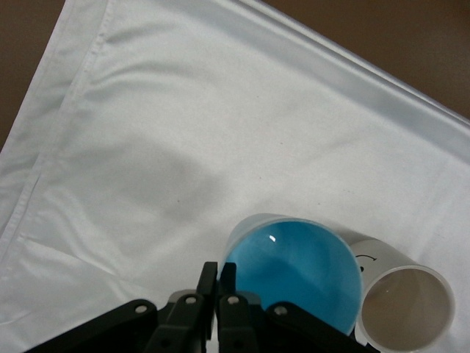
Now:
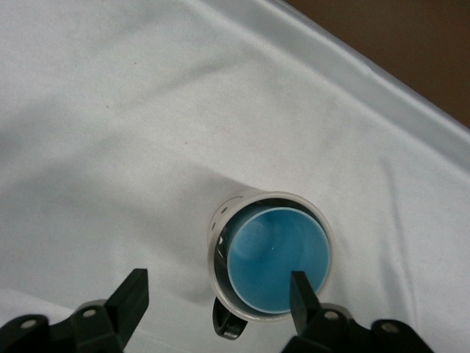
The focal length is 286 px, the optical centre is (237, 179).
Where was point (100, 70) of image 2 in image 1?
[255, 150]
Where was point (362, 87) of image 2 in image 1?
out of view
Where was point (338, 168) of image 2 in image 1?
[445, 220]
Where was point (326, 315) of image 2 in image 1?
on the gripper
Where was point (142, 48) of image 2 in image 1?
[286, 131]
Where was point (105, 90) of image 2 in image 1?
[259, 165]
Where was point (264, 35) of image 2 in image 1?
[386, 113]
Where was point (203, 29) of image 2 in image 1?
[335, 112]
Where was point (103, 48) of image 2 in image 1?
[258, 134]
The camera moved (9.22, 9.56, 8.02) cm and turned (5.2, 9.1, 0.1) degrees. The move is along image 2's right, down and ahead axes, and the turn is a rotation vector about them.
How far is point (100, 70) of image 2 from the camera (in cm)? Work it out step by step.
Match in image 1: (255, 150)
Lens distortion: small
Corrected for the turn = (255, 150) rotated by (-5.2, -9.1, -0.1) degrees = (209, 176)
Parallax in x = 209 - 100 = 109 px
Pixels from centre = 209 - 237 = -28 px
Depth = (focal length · move right - pixels from centre · move ahead) / parallax = (286 · 9.22 - (-28) · 8.02) / 109 = (2636.92 - (-224.56)) / 109 = 2861.48 / 109 = 26.3 cm
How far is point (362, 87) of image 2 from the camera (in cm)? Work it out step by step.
Match in image 1: out of view, so can't triangulate
Depth by eye ≈ 29.7 cm
